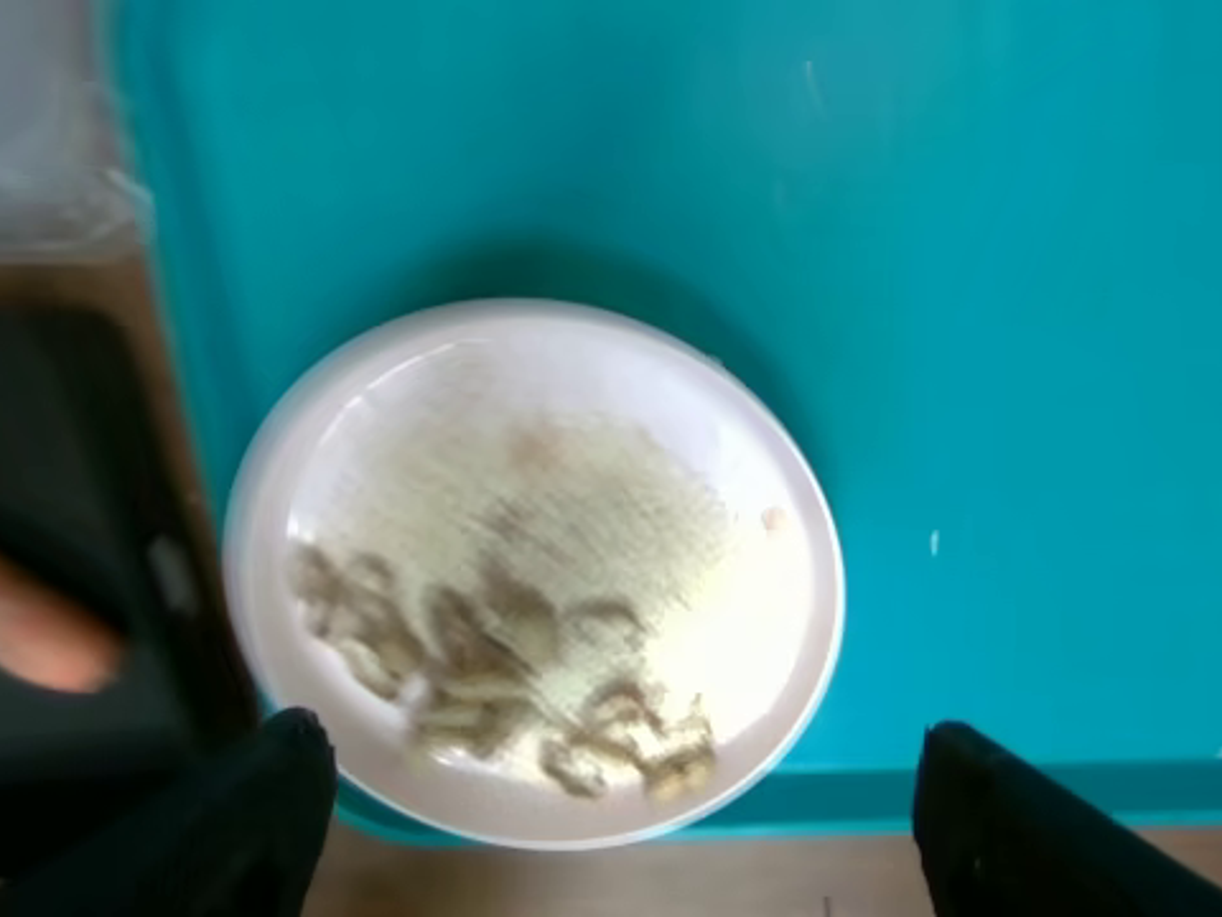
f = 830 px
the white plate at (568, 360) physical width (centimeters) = 18.9
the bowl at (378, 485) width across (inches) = 7.5
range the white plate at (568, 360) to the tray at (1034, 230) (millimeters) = 136
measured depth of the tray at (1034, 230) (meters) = 0.231
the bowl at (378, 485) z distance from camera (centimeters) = 25.7
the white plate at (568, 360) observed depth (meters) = 0.235
